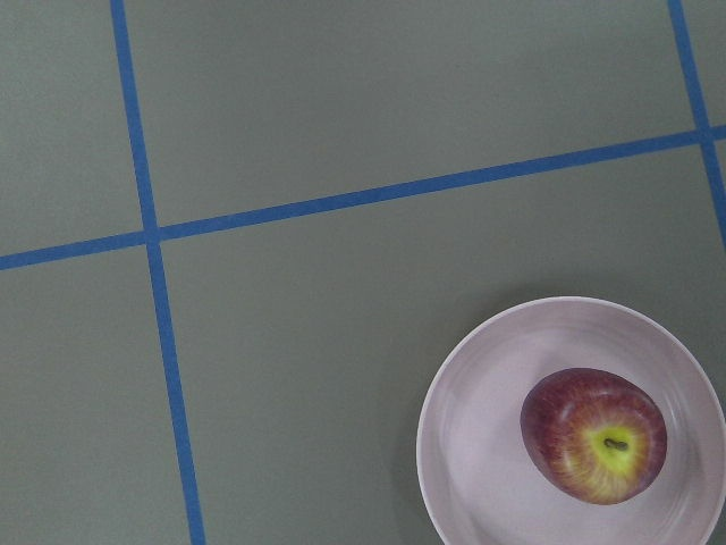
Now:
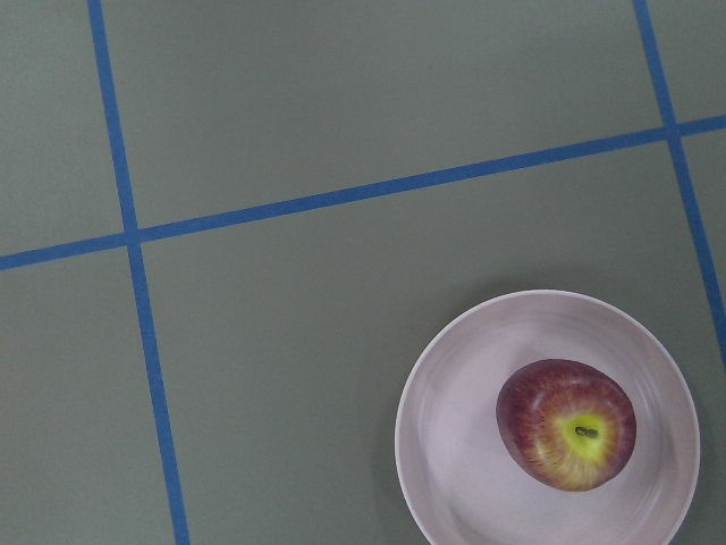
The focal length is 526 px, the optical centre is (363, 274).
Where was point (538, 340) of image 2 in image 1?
[563, 347]
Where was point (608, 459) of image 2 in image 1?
[638, 472]
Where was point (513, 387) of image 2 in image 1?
[540, 396]
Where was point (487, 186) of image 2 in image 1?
[513, 189]
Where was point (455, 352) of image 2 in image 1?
[478, 358]
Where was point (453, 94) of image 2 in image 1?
[479, 94]
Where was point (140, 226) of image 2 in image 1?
[159, 224]
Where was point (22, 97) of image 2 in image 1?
[41, 91]
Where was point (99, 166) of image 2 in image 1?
[118, 163]
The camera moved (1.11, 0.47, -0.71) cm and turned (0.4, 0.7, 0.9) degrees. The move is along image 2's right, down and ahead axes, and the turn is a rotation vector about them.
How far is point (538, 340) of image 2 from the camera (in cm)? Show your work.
In image 1: (563, 347)
Lens distortion: small
Corrected for the turn = (563, 347) rotated by (-0.4, -0.7, -0.9) degrees = (557, 347)
Disparity in x = 557 − 538 = 19 px
Pixels from centre = 557 − 363 = 194 px
Depth = (focal length × move right − pixels from centre × move ahead) ÷ disparity = (526 × 1.11 − 194 × (-0.71)) ÷ 19 = (583.86 − (-137.74)) ÷ 19 = 721.6 ÷ 19 = 38.0 cm
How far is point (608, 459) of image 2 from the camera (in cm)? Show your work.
In image 1: (638, 472)
Lens distortion: small
Corrected for the turn = (638, 472) rotated by (-0.4, -0.7, -0.9) degrees = (634, 471)
Disparity in x = 634 − 608 = 26 px
Pixels from centre = 634 − 363 = 271 px
Depth = (focal length × move right − pixels from centre × move ahead) ÷ disparity = (526 × 1.11 − 271 × (-0.71)) ÷ 26 = (583.86 − (-192.41)) ÷ 26 = 776.27 ÷ 26 = 29.9 cm
